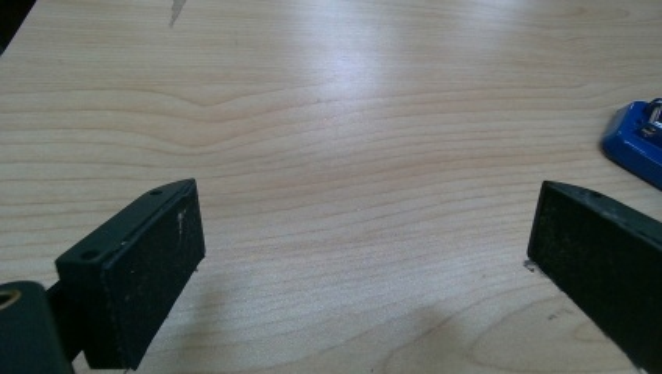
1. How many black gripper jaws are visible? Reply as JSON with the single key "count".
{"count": 2}
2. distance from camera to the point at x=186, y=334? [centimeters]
Around 9.9 centimeters
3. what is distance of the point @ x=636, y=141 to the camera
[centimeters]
Around 16.2 centimeters
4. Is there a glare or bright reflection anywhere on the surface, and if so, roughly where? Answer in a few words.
Yes, near the top middle
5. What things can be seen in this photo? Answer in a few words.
Wooden tabletop, black gripper jaws, part of a blue object
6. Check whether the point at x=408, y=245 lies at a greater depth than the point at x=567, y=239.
Yes
